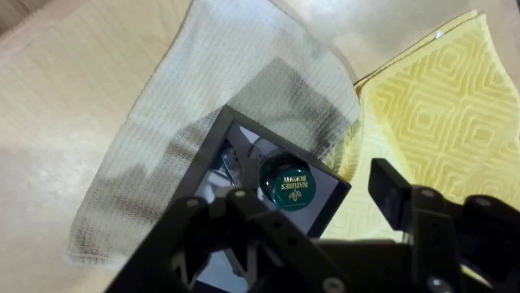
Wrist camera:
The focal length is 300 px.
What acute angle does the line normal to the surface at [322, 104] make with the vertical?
27°
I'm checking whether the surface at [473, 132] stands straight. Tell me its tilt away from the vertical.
83°
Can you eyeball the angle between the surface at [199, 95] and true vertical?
90°
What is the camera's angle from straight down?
20°
